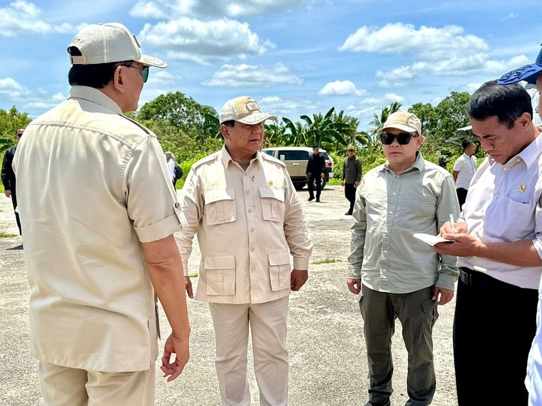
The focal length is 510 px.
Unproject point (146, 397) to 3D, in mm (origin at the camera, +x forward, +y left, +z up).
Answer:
(2024, 505, -787)

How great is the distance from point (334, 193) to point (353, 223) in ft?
50.0

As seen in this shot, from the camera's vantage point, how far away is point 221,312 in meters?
3.23

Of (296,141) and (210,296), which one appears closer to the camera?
(210,296)

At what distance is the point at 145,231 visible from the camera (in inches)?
74.5

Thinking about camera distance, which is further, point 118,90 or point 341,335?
point 341,335

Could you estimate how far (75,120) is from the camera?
1929mm

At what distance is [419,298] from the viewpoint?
10.6 ft

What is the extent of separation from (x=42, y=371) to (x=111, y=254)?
65cm

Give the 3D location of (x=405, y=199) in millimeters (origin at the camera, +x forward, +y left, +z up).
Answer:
(3269, -859, 23)

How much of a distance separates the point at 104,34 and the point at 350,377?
296 centimetres

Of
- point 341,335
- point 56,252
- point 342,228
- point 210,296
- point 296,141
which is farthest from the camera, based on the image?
point 296,141

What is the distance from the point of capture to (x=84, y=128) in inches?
74.9

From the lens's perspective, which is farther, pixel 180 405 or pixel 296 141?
pixel 296 141

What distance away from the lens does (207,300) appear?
10.4 feet

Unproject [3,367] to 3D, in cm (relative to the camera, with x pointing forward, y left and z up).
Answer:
(386, 209, -128)

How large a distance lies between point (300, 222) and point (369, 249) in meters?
0.50

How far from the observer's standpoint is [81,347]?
6.27 feet

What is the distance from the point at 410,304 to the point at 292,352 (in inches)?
53.0

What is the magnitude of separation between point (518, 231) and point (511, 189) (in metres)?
0.20

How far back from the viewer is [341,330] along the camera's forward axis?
15.4ft

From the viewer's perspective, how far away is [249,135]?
3.24 m

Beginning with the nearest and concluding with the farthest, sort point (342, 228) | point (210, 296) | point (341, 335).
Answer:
1. point (210, 296)
2. point (341, 335)
3. point (342, 228)
